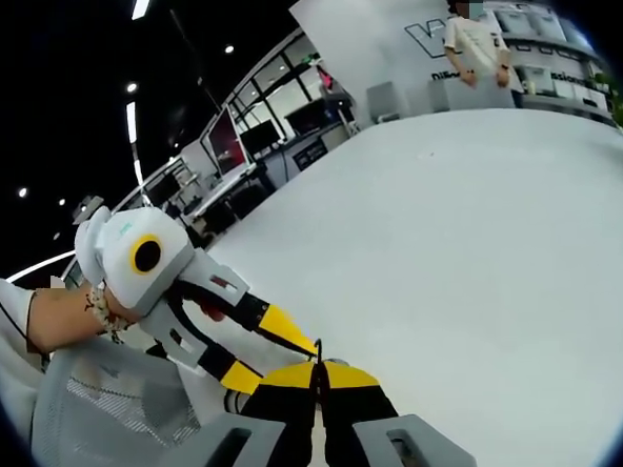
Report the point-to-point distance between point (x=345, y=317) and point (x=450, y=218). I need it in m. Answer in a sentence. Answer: A straight line from point (x=345, y=317) to point (x=450, y=218) would be 0.174 meters long.
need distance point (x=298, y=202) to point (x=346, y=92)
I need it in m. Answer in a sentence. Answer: distance from point (x=298, y=202) to point (x=346, y=92) is roughly 2.273 meters
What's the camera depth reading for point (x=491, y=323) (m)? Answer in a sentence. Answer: Point (x=491, y=323) sits 0.117 meters from the camera.
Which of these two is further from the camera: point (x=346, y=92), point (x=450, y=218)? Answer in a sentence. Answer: Looking at point (x=346, y=92) and point (x=450, y=218), the one further back is point (x=346, y=92).
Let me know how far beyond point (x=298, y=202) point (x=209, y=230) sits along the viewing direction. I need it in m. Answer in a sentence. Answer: Compared with point (x=298, y=202), point (x=209, y=230) is farther from the lens by 3.148 meters.
